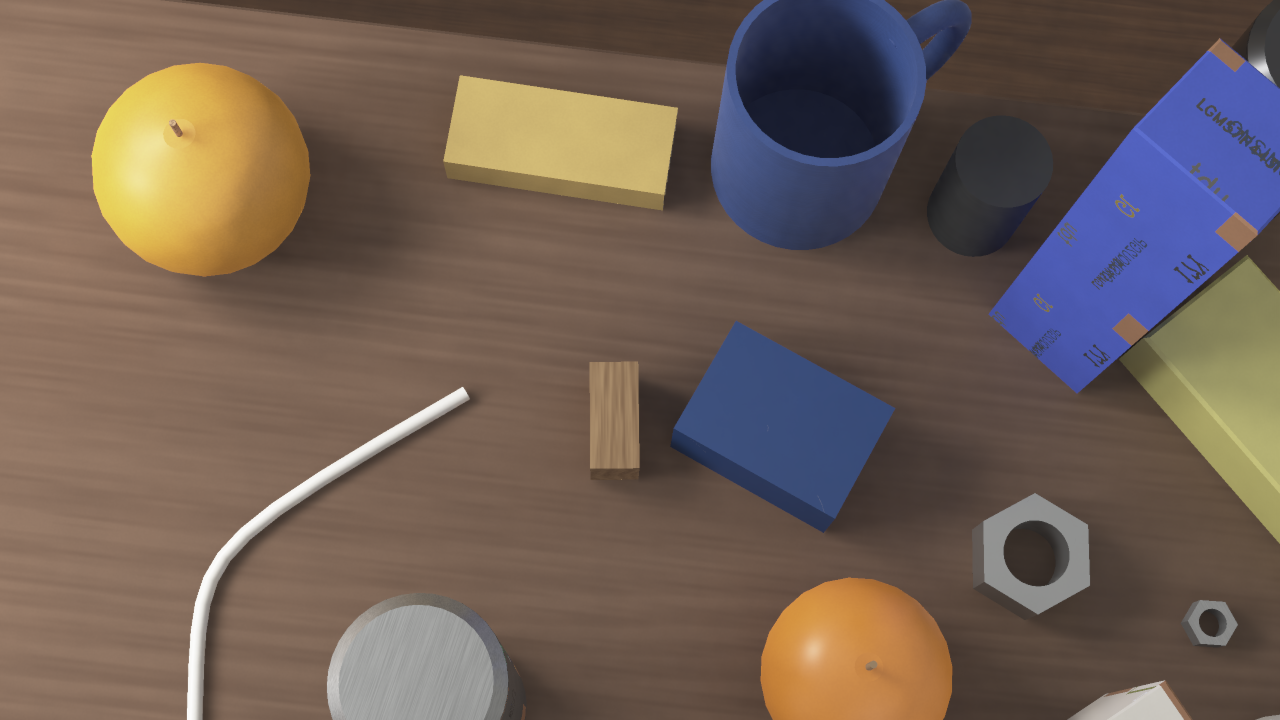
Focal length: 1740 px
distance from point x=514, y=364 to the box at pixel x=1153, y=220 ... 253 mm
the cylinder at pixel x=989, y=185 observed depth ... 629 mm
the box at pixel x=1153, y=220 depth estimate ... 522 mm
